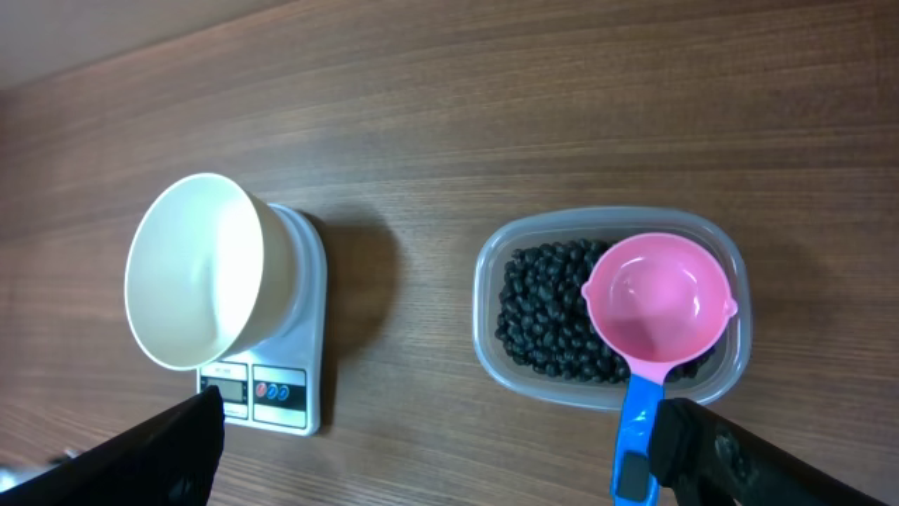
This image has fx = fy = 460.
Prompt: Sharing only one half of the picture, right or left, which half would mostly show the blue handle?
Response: Right.

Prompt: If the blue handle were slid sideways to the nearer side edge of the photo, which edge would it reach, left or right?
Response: Right.

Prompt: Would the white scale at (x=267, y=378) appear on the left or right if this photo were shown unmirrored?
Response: Left.

